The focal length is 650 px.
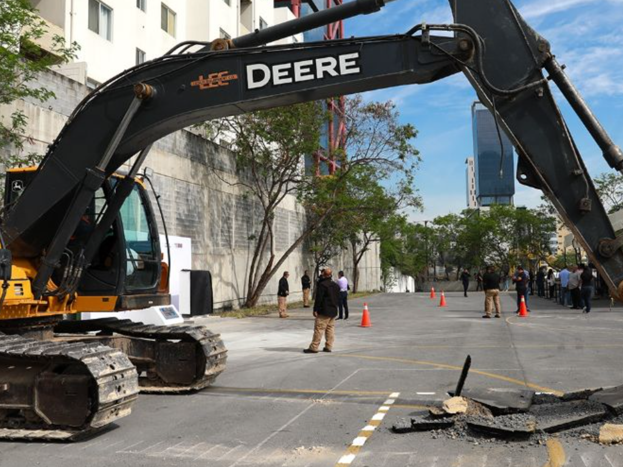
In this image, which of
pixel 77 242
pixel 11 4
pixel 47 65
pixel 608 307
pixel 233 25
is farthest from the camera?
pixel 233 25

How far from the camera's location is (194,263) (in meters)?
25.5

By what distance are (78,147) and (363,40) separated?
12.1 ft

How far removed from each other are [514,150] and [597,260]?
1.50 metres

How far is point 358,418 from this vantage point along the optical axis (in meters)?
7.61

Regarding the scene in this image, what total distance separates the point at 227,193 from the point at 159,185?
6.01m

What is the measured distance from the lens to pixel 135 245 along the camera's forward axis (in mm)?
9044

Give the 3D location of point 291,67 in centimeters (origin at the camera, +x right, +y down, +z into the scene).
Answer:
(-23, -192, 746)

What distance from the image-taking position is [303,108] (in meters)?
26.4

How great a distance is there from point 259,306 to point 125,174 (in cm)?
2230

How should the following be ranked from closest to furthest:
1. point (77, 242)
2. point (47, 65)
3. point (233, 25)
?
point (77, 242), point (47, 65), point (233, 25)

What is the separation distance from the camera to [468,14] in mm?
7226

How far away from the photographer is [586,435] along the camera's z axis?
631cm

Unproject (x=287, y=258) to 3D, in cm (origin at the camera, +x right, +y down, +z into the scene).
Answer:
(-131, 134, 3492)

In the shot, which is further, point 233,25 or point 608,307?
point 233,25

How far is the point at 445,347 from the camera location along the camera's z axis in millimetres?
14464

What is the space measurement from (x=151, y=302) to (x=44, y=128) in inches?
421

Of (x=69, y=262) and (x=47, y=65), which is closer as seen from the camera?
(x=69, y=262)

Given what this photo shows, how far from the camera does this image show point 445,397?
28.2ft

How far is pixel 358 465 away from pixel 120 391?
2.79 meters

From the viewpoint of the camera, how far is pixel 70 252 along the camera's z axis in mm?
8207

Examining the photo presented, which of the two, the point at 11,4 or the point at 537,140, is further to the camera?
the point at 11,4

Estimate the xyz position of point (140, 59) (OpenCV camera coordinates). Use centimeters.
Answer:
(-789, -800, 2993)
